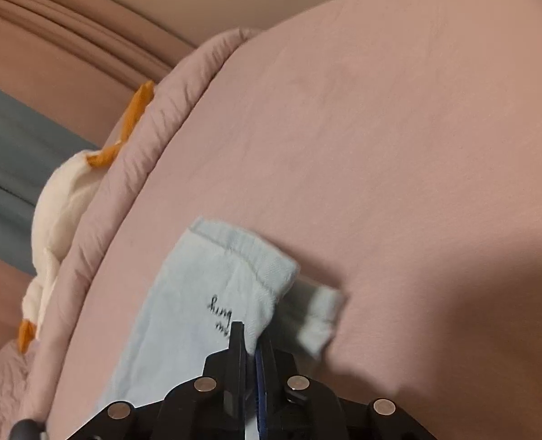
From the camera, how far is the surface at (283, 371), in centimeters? The depth is 8.2 cm.
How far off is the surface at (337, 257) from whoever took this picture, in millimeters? 157 mm, roughly.
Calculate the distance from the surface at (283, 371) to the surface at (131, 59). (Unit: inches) I'd say 57.9 in.
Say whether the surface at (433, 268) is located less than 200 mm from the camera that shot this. Yes
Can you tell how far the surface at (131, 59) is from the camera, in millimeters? 1076 mm or so.
